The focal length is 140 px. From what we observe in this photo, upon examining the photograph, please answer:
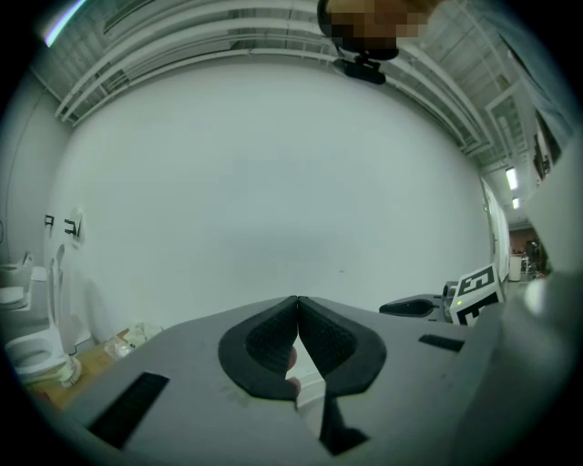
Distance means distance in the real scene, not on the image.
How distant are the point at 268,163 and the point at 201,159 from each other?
291 mm

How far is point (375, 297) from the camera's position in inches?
19.98

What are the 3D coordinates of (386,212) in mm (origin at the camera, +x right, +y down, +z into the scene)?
(437, -93, 567)

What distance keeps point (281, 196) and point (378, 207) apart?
440 millimetres

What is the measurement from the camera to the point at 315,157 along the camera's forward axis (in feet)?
1.80

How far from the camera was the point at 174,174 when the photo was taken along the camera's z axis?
1.495 ft

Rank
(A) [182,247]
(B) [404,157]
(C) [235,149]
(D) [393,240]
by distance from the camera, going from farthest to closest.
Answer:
(B) [404,157] → (D) [393,240] → (C) [235,149] → (A) [182,247]

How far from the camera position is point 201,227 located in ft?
1.48

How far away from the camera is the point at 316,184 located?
1.747 feet

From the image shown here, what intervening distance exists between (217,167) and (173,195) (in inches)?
8.47

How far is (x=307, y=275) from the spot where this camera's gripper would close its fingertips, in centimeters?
38.8

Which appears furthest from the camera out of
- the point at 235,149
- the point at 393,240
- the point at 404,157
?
the point at 404,157

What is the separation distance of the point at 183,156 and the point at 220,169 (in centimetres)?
22.0

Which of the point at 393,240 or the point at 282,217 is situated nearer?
the point at 282,217

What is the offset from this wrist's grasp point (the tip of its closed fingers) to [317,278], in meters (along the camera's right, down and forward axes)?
(0.081, 0.115, 0.375)

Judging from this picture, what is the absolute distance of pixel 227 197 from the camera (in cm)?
47.7

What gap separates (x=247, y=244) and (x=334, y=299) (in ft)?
1.27

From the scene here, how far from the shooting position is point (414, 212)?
0.60 meters

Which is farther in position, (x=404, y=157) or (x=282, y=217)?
(x=404, y=157)

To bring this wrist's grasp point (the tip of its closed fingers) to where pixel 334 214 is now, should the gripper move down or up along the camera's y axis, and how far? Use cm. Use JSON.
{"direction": "up", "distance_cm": 12.5}

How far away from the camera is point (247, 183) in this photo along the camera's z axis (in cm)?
49.4

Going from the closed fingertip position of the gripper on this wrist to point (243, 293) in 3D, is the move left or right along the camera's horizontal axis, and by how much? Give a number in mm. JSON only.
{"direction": "left", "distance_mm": 182}

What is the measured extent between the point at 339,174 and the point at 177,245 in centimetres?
71.9

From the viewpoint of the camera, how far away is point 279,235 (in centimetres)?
48.6

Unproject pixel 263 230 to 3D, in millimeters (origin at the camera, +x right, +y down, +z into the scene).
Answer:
(-105, -6, 481)

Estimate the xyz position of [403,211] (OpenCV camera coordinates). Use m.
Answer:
(0.558, -0.106, 0.586)

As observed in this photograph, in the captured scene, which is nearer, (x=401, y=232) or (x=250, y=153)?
(x=250, y=153)
